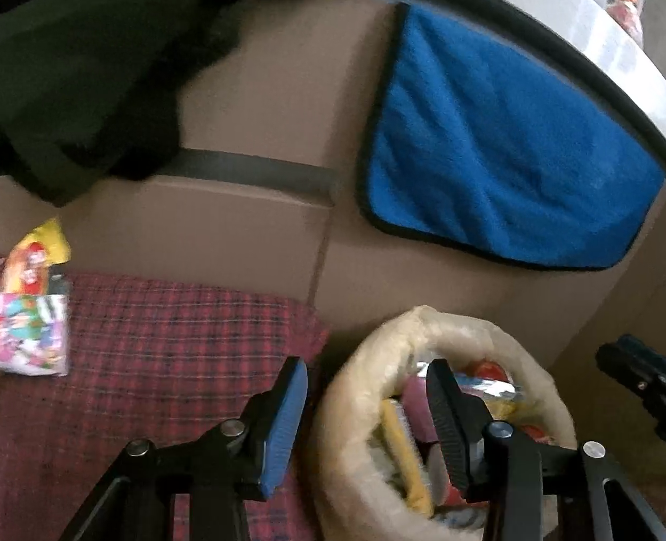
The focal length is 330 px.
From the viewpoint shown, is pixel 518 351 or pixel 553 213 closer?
pixel 553 213

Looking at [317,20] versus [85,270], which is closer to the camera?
[317,20]

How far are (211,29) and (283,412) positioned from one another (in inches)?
6.73

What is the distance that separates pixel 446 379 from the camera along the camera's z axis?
98mm

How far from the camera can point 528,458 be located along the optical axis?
5.5 cm

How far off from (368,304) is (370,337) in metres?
0.043

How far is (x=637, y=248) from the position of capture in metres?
0.289

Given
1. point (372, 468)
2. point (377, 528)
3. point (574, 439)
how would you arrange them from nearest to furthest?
point (377, 528)
point (372, 468)
point (574, 439)

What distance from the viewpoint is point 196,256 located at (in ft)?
0.828

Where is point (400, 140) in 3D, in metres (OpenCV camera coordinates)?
(0.042, -0.083, 0.194)

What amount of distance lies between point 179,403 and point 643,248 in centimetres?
52.4

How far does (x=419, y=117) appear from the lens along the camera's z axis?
184mm

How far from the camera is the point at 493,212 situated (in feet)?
0.756

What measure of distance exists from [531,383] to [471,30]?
30.4 centimetres

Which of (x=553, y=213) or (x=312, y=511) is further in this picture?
(x=553, y=213)

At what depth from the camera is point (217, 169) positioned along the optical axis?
214 millimetres

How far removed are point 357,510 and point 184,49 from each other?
27.1cm

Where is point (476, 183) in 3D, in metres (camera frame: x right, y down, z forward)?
(0.102, -0.064, 0.214)

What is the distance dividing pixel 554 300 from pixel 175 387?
0.395m

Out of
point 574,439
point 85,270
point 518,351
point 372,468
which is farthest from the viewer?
point 518,351

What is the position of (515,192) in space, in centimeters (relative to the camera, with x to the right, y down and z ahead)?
(14.2, -6.2, 22.4)

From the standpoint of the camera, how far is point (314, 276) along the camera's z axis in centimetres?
27.5

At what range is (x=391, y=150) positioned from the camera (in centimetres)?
19.9
